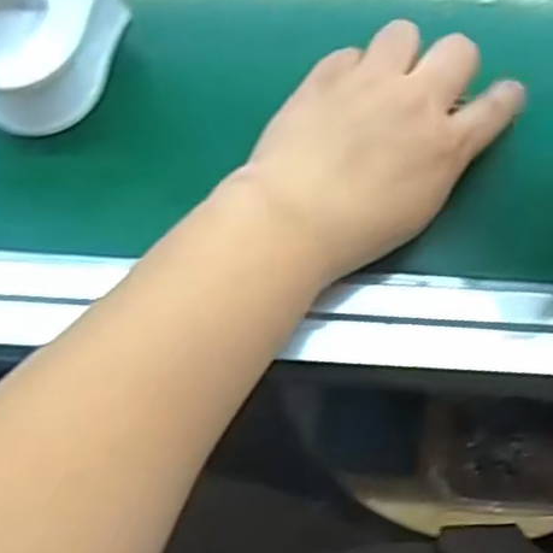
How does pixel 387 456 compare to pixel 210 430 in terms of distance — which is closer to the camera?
pixel 210 430

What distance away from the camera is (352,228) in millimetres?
341

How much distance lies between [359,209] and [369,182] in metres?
0.01

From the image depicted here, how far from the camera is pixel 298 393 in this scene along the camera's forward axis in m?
0.56

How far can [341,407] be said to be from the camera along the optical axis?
559 mm

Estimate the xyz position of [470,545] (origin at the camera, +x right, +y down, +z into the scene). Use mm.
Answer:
(112, 155, 455)

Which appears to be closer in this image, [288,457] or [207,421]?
[207,421]

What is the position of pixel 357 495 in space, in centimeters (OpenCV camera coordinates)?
(5.6, 15.1, 54.7)

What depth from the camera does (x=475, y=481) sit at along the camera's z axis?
55.2 centimetres

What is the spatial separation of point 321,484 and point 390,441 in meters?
0.06

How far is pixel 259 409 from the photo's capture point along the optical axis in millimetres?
548

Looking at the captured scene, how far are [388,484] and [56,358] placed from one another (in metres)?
0.34

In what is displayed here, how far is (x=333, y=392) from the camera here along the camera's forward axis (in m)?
0.56

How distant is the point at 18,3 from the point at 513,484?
427 mm

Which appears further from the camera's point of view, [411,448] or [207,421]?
[411,448]

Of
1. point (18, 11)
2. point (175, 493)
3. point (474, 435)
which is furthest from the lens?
point (474, 435)

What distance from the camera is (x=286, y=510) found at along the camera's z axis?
516mm

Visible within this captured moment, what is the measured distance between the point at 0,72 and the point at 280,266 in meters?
0.16

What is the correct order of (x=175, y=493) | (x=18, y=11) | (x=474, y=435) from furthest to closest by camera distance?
(x=474, y=435) → (x=18, y=11) → (x=175, y=493)

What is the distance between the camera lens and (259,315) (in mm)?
318

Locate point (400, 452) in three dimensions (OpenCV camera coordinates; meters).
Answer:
(0.087, 0.123, 0.557)

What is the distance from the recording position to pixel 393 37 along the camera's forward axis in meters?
0.38

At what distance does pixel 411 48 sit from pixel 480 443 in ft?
0.95
